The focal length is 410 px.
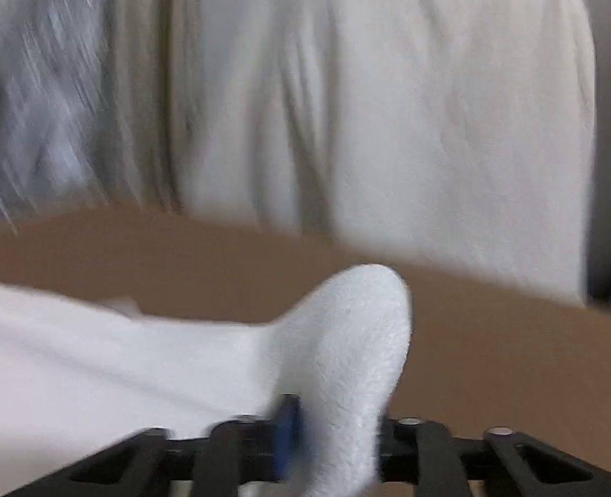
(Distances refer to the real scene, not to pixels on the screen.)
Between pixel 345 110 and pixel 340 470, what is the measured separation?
0.634 meters

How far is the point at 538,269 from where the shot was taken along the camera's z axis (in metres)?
0.611

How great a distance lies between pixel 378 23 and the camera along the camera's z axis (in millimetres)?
645

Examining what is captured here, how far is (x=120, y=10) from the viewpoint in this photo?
3.123 ft

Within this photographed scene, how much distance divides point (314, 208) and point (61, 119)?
782 millimetres

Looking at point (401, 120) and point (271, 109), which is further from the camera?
point (271, 109)

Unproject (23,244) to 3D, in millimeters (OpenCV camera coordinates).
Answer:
(-386, -19, 467)

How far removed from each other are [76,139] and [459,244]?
1024 millimetres

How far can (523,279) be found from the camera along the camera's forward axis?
0.621 metres

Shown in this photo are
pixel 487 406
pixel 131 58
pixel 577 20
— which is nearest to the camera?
pixel 487 406

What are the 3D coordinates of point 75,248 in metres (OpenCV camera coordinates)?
(-0.284, -0.009, 0.454)

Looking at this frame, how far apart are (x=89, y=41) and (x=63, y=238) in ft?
2.602

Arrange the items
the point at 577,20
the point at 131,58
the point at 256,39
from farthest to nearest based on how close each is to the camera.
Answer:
the point at 131,58, the point at 256,39, the point at 577,20

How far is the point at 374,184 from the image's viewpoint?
0.662 m

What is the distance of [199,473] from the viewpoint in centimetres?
6.9

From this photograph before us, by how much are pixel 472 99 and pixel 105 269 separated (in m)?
0.604

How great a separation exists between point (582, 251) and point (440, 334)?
0.458 m

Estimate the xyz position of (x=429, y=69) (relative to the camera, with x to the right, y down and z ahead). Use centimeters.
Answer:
(20.6, -31.4, 63.9)

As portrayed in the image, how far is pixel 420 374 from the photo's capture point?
0.295 meters

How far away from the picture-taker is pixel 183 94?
1.203 meters

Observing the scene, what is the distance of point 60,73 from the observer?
921 mm

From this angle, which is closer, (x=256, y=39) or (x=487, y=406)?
(x=487, y=406)

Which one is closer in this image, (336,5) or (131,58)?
(336,5)
